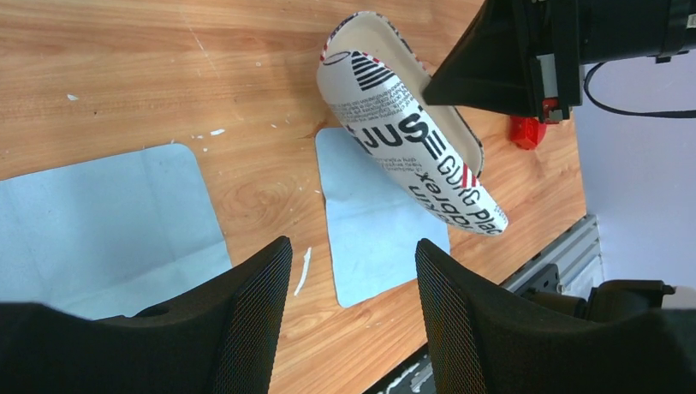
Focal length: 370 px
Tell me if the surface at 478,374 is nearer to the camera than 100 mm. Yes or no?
yes
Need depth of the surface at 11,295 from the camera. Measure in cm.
About 16.0 cm from the camera.
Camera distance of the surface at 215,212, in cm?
Depth: 21.8 cm.
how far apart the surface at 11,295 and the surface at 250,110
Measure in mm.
Around 148 mm, point to point.
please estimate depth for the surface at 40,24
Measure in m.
The surface at 40,24 sits about 0.170 m away.
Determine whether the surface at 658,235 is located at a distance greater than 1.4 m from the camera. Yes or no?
no
